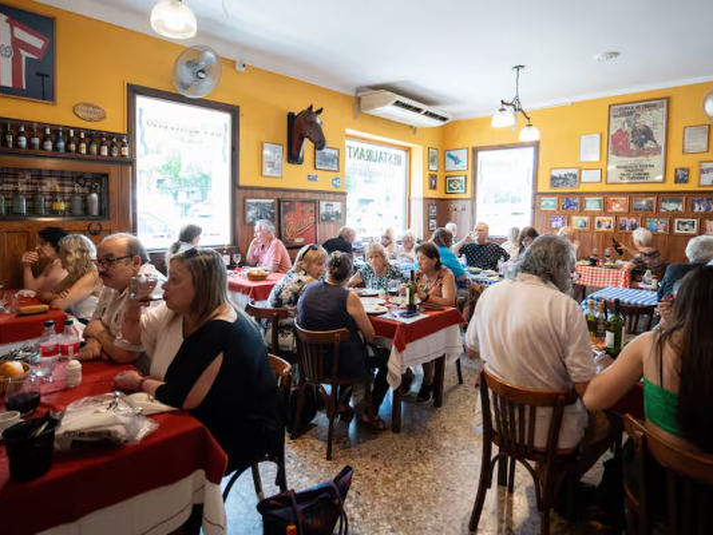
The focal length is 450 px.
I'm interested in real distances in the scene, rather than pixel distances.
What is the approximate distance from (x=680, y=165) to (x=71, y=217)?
840 centimetres

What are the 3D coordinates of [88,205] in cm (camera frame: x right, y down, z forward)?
(-275, -64, 464)

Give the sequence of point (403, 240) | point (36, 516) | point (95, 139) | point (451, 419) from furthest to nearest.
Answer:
point (403, 240) > point (95, 139) > point (451, 419) > point (36, 516)

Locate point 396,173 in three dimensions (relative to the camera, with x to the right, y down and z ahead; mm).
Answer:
(839, -1972, 9454)

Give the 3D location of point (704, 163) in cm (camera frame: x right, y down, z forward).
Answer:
(531, -158, 691)

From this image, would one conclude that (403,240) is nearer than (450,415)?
No

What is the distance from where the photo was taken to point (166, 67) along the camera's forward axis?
520 cm

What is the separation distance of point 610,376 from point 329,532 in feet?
4.57

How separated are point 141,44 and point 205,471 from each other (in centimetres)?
502

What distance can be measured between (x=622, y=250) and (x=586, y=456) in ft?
20.5

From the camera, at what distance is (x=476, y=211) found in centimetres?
946

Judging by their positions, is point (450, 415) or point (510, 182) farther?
point (510, 182)

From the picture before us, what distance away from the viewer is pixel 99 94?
469 cm

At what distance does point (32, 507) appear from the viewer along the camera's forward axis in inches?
45.5

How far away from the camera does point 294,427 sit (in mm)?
3171

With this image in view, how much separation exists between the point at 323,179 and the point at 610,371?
6.02 meters

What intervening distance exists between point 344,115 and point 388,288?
4.20 m

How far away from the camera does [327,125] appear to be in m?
7.23

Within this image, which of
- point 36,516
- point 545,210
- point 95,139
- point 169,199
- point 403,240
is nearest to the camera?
point 36,516

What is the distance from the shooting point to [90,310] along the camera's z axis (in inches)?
138

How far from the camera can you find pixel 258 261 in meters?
6.08

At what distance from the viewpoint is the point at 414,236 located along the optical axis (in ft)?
23.1

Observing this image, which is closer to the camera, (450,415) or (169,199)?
(450,415)
